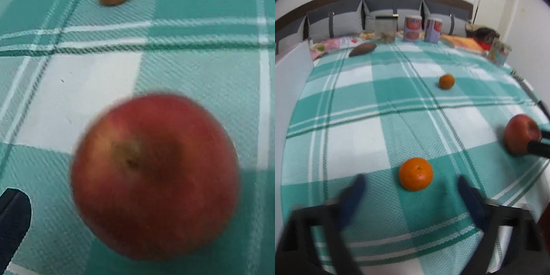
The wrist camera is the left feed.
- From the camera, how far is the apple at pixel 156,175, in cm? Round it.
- 9cm.
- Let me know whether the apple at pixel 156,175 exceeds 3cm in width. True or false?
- True.
